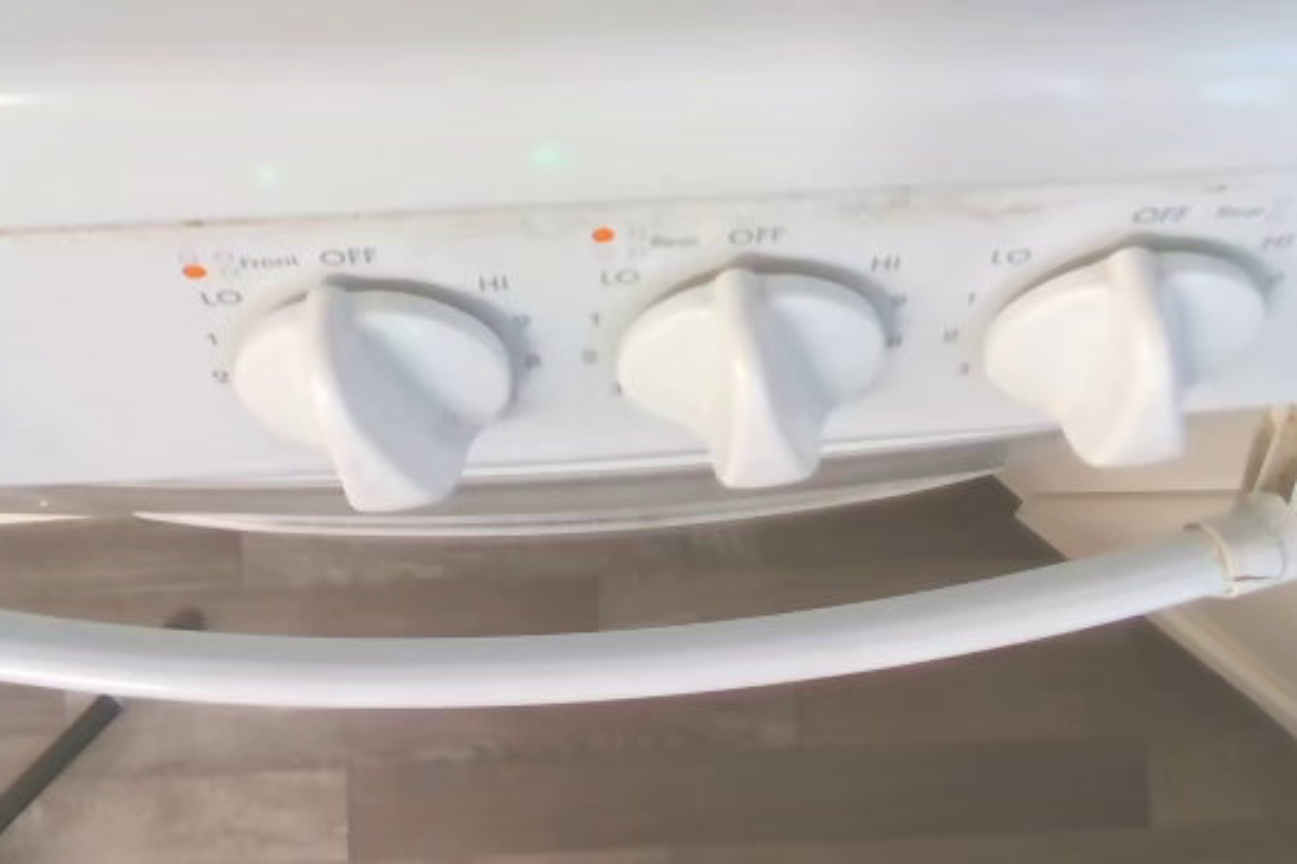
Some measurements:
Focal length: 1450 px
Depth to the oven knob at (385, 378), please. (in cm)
Around 26 centimeters.
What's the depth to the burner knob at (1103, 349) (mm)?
I'd say 261 millimeters.
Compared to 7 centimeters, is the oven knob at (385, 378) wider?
no
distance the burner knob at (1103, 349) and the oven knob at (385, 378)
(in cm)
approx 13 centimeters
